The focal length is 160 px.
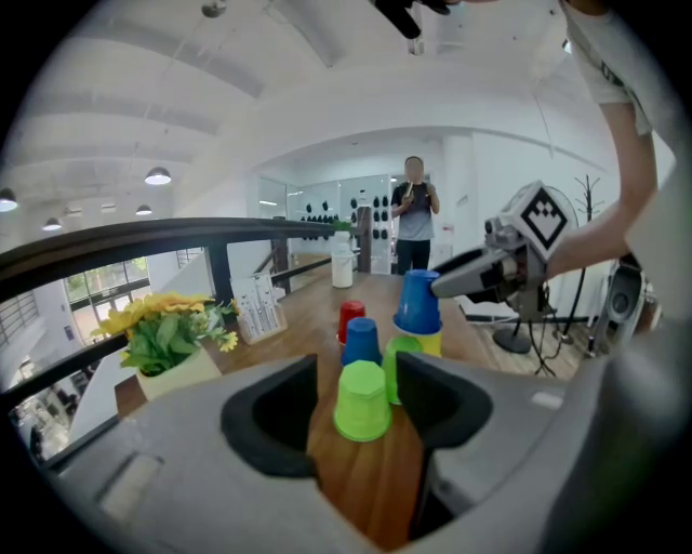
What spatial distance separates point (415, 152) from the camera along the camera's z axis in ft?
9.062

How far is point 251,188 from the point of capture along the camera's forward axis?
2.734m

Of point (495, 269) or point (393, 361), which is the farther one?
point (393, 361)

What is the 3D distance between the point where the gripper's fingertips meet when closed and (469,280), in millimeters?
142

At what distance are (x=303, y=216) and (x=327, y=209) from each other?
0.762m

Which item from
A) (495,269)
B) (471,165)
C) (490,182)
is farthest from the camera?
(471,165)

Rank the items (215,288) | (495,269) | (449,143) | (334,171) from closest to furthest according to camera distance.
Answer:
(495,269)
(215,288)
(449,143)
(334,171)

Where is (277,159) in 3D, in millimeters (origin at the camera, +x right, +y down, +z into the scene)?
(-1184, -1788, 2081)

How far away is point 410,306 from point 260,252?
2.445 metres

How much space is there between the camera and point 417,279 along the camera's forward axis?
0.646 ft

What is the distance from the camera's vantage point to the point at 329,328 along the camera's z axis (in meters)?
0.380

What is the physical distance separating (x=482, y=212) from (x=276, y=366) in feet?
6.605

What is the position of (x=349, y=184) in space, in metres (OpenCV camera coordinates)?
(-0.091, -2.146, 3.578)

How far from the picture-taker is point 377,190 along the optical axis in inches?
134.48

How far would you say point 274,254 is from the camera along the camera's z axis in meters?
2.402

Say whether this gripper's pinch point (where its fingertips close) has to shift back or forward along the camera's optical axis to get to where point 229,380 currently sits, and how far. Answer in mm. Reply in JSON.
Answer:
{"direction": "back", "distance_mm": 57}

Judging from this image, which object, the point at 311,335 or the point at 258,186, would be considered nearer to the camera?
the point at 311,335

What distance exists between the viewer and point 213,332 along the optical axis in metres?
0.204

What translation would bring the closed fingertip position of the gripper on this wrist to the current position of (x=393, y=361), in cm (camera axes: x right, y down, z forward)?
(4.1, 5.6, 7.6)

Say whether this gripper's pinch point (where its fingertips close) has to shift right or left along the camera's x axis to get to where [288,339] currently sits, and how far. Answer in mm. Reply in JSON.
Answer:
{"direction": "left", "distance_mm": 153}

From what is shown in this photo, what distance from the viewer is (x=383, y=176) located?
10.771 feet

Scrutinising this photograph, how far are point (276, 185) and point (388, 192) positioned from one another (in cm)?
264.8

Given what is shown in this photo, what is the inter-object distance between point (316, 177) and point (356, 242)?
9.656ft

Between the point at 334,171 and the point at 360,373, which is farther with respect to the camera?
the point at 334,171

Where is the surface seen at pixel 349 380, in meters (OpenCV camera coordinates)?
(-0.004, 0.107, 0.148)

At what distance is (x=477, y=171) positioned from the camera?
4.226 feet

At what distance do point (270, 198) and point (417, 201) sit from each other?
335.4 cm
